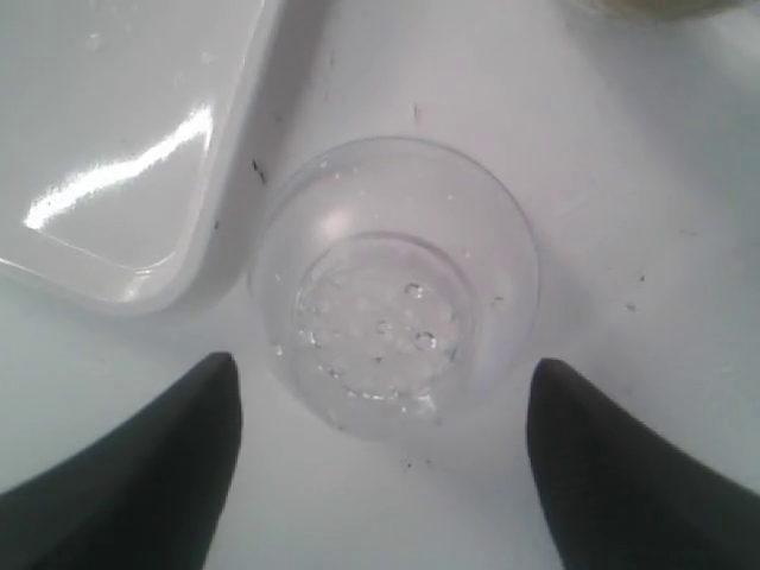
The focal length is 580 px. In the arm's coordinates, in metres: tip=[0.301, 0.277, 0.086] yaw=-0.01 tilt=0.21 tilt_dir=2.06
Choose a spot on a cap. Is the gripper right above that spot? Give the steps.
Cap: at (397, 286)
Going straight down, the gripper lands at: (400, 332)
Offset right in the image ≈ -0.001 m
Offset up in the image ≈ 0.015 m
Image right, in the arm's axes = (cos(yaw), sin(yaw)) = (cos(-0.01), sin(-0.01)) = (1.000, -0.010)
Image up, in the arm's axes = (-sin(yaw), cos(yaw)) = (0.010, 1.000)
Move = offset right × image right + offset up × image up = -0.001 × (1.000, -0.010) + 0.015 × (0.010, 1.000) = (-0.001, 0.015) m
Target = tip + move = (0.301, 0.277) + (-0.001, 0.015) = (0.300, 0.292) m
Distance to move = √((-0.001)² + 0.015²) = 0.015 m
Lined up (within 0.02 m)? 0.015 < 0.02, so yes
